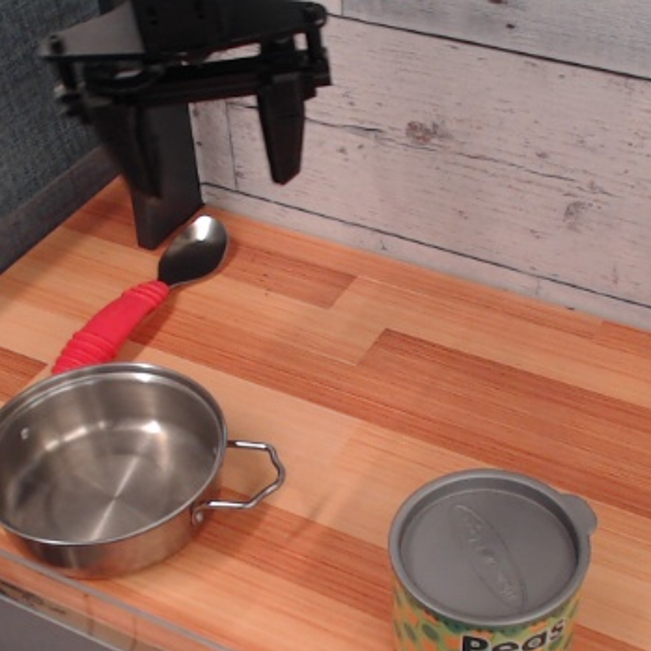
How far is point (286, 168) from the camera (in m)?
0.451
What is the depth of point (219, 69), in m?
0.425
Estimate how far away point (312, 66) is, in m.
0.424
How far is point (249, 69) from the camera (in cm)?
42.4
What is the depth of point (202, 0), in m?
0.390
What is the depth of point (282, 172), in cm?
45.3
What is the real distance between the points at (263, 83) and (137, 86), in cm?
4.8
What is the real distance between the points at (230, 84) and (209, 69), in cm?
1.0
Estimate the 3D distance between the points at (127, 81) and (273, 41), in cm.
5.7
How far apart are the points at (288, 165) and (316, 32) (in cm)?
5.4
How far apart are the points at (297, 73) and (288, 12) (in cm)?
2.2
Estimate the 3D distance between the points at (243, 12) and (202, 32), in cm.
2.4
